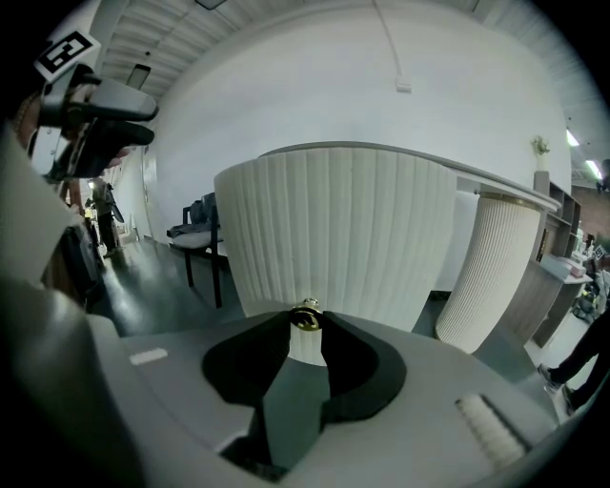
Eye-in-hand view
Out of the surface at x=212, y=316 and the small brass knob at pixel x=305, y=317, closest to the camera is the small brass knob at pixel x=305, y=317.
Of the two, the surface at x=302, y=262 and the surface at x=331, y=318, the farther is the surface at x=302, y=262.
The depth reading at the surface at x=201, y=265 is 1306 millimetres.
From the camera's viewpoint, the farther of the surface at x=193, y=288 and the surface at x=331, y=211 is the surface at x=193, y=288.
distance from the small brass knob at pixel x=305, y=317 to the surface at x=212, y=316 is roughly 950 millimetres
